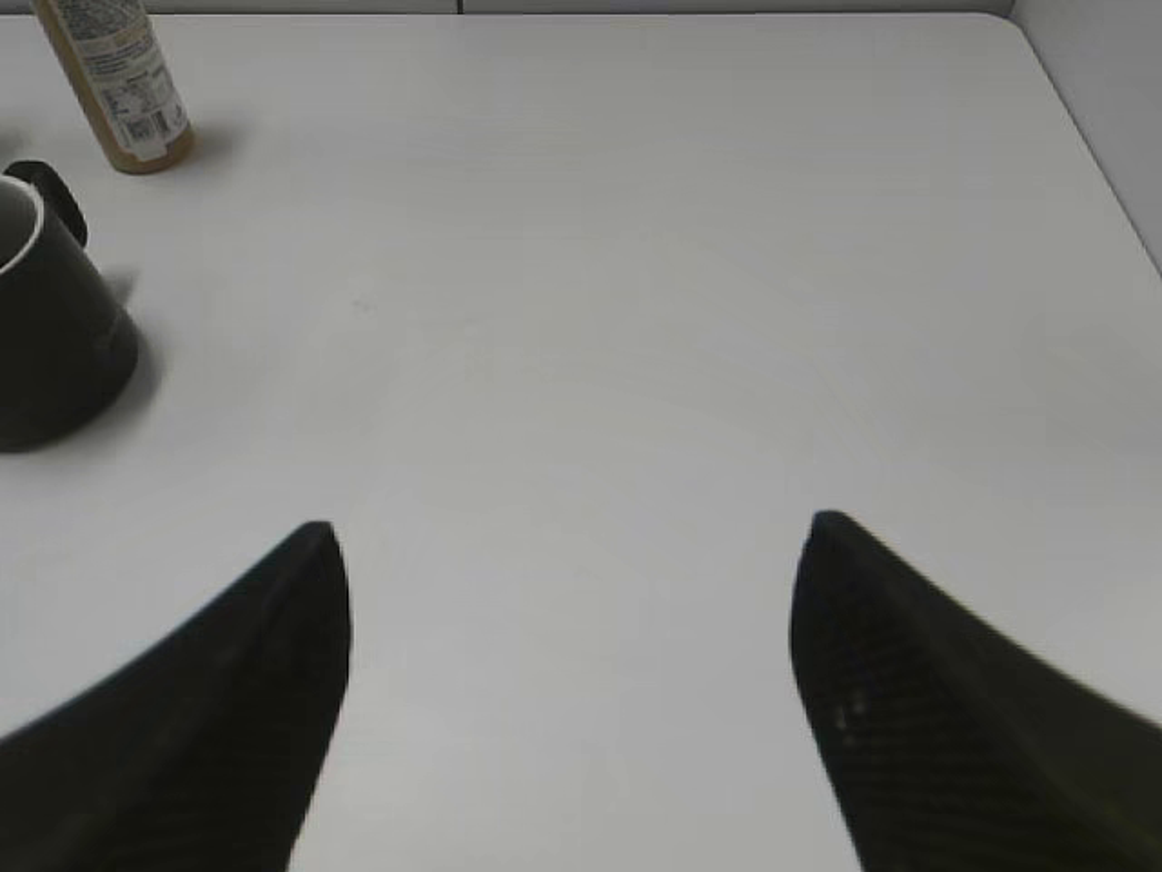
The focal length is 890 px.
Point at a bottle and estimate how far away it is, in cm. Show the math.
Location: (102, 40)
Edge pixels: (77, 95), (161, 54)
Size in pixels = √((161 − 77)² + (95 − 54)²) = 93 px
Real size ≈ 4.9 cm
Depth = focal length × real size / size in pixels = 890 × 4.9 / 93 = 46.9 cm
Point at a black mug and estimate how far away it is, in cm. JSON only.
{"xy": [66, 335], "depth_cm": 37.4}
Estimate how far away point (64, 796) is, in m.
0.06
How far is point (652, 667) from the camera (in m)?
0.33
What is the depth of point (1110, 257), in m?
0.46
